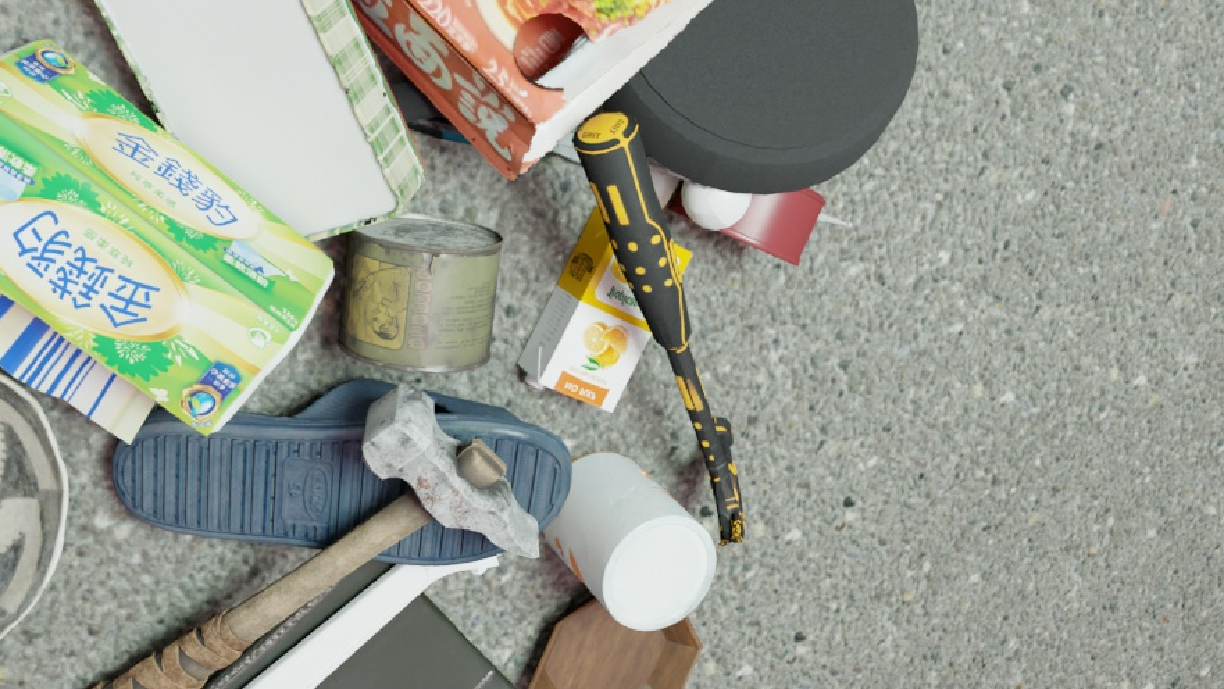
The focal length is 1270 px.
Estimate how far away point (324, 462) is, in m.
0.724
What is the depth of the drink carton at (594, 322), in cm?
82.1
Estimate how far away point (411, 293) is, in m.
0.703
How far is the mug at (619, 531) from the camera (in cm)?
83.9
